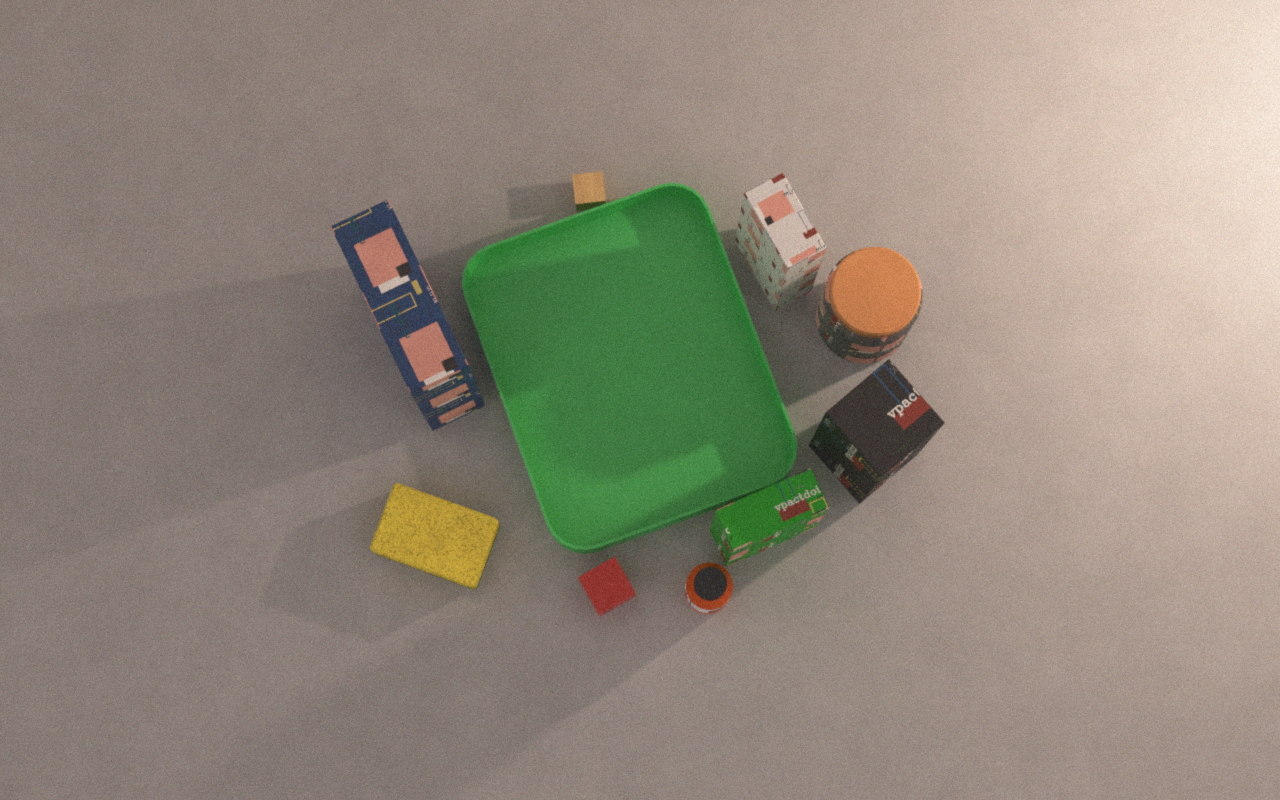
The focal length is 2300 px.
camera range to the jar at (869, 304)	2.07 metres.
line length the jar at (869, 304) to pixel (726, 276)	0.18 metres.
direct distance the box at (874, 431)–pixel (1031, 254)	0.33 metres.
Euclidean distance the sponge at (435, 536) to pixel (647, 423)	0.23 metres.
pixel (726, 276) range from camera	2.20 metres.
the box at (874, 431) observed depth	1.98 metres.
